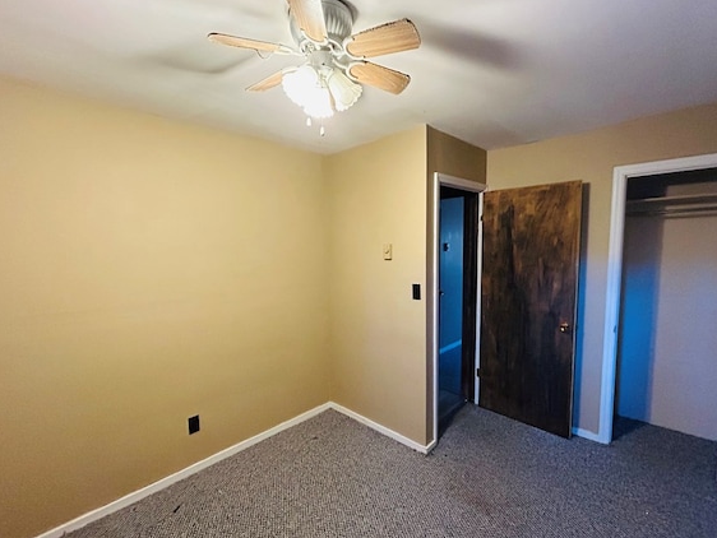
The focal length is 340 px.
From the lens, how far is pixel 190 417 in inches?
90.3

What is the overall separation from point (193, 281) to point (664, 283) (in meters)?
3.48

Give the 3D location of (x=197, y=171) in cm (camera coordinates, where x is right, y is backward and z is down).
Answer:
(-105, -227, -64)

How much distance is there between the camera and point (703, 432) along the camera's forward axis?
2.53 m

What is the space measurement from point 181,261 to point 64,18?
4.28 feet

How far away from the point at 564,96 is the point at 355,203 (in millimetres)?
1537

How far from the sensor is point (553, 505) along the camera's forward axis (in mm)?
1942

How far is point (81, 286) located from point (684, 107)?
360 cm

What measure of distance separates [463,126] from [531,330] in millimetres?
1643

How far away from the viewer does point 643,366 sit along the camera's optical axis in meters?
2.77

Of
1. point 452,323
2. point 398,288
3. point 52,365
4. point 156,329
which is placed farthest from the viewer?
point 452,323

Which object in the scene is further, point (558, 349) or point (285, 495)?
point (558, 349)

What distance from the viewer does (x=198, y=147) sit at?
89.3 inches

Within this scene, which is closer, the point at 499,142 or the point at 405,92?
the point at 405,92

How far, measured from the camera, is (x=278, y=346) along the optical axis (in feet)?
9.06

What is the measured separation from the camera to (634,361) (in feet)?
9.23

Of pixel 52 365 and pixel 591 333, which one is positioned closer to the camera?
pixel 52 365

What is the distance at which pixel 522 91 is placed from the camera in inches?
70.1

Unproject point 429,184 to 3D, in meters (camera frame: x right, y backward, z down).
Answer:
(0.49, -2.36, -0.58)

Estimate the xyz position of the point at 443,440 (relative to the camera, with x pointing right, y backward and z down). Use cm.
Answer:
(65, -261, 131)

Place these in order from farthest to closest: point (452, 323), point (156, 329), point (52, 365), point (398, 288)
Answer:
1. point (452, 323)
2. point (398, 288)
3. point (156, 329)
4. point (52, 365)

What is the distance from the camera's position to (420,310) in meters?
2.41

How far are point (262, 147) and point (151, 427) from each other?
2.02 metres
